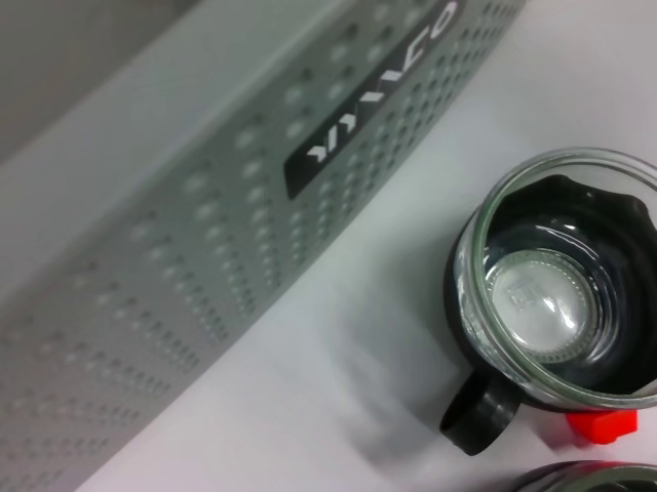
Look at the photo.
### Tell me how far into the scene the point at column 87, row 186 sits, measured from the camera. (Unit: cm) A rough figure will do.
6 centimetres

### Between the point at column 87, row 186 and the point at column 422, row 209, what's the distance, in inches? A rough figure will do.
7 inches

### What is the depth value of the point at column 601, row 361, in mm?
207 millimetres

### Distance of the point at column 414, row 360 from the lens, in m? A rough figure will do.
0.21 metres

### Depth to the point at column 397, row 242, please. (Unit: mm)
223 millimetres

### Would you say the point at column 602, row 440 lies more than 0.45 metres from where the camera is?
no

